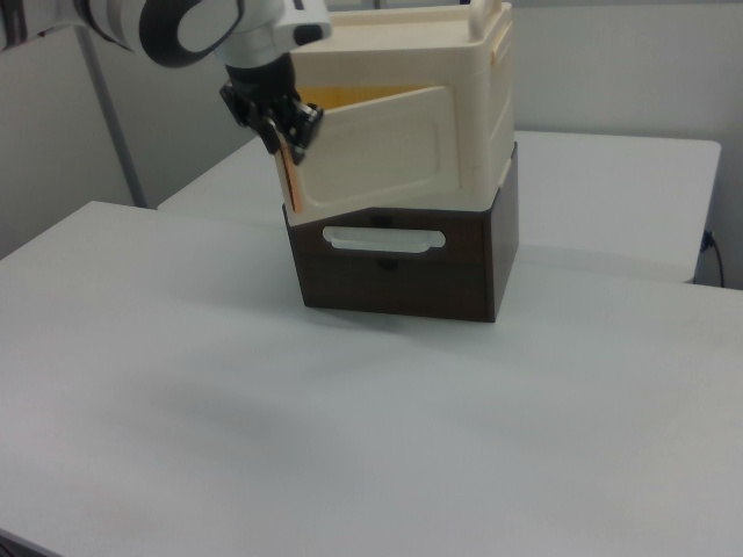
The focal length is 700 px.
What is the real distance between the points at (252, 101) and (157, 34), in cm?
18.8
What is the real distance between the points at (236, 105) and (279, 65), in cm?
12.2
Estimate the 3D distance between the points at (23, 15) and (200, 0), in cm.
16.2
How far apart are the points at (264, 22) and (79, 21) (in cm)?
17.8
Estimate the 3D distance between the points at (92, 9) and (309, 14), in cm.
21.7
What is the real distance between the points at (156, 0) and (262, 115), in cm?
26.0
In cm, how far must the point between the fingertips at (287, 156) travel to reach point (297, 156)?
3.1
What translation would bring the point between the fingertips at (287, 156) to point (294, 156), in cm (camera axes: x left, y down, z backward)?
-1.2, 0.5, 3.0
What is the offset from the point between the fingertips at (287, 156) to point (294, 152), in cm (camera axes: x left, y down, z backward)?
-1.3, 0.2, 3.4
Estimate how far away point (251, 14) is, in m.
0.703
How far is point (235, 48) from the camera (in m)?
0.731
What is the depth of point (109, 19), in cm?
64.0
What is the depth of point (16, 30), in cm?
63.4
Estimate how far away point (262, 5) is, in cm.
70.5
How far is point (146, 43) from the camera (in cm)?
63.0
